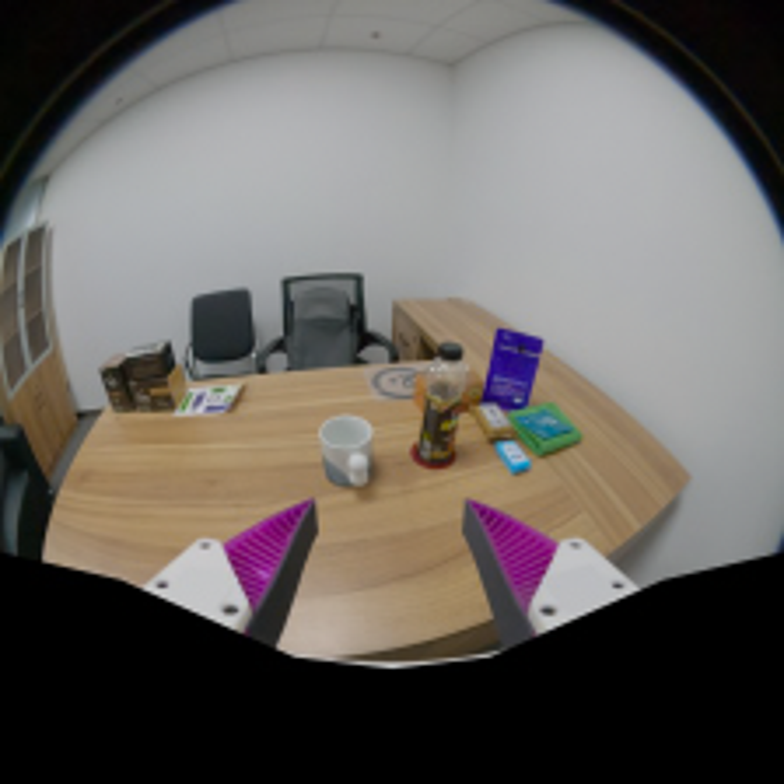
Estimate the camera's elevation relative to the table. Approximately 41.1 centimetres.
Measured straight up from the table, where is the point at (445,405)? Approximately 13.4 centimetres.
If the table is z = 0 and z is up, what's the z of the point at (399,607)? Approximately 0.0 centimetres.
